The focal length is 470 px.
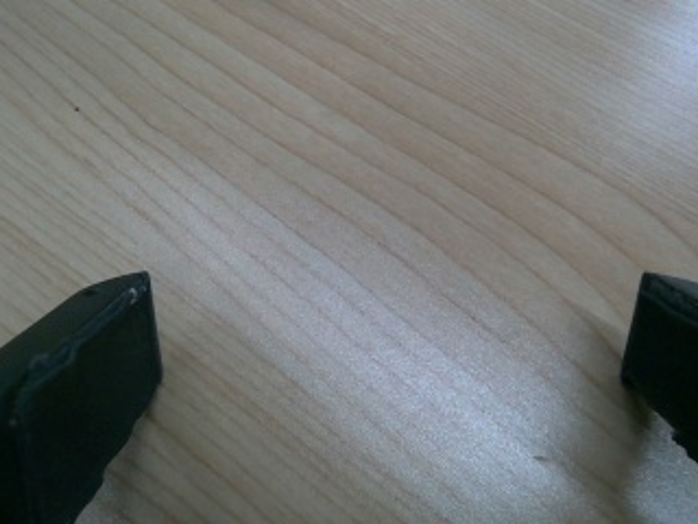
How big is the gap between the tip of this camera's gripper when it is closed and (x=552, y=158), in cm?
5.7

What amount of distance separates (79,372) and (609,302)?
4.01 inches

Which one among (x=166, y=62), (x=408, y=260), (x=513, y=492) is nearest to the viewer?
(x=513, y=492)

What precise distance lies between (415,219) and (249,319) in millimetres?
45

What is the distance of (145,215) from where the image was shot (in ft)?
0.37

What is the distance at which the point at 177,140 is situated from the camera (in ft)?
0.41

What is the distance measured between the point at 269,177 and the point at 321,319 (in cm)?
4.0

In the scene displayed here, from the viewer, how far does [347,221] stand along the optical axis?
0.11m

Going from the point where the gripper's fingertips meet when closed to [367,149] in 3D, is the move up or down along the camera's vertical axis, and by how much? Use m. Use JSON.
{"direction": "up", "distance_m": 0.038}

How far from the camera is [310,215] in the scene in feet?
0.37

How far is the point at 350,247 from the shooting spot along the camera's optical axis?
110 mm

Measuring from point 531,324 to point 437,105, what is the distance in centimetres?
6.4

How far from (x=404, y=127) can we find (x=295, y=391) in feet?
0.24

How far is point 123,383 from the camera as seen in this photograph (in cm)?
7.0

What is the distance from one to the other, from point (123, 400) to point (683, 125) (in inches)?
5.79

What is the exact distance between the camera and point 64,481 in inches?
2.26

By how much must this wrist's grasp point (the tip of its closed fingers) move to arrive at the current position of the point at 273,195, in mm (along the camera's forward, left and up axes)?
(4, 27, 25)

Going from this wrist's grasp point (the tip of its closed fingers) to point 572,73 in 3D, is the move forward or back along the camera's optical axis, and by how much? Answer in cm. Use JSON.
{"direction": "forward", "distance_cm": 2.2}

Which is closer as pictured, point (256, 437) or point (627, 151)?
point (256, 437)

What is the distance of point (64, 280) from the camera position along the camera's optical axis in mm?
106

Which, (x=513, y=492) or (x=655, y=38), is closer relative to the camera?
(x=513, y=492)

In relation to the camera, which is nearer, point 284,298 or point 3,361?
point 3,361

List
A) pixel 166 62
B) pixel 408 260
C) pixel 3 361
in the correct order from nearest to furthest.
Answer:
pixel 3 361
pixel 408 260
pixel 166 62

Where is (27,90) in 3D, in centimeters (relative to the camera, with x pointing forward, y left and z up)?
(13.2, 9.1, 4.8)

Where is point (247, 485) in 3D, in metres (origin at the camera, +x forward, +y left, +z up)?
(0.088, 0.019, -0.042)

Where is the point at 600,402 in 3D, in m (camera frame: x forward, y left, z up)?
(0.094, -0.050, -0.028)

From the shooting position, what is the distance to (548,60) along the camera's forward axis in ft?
0.45
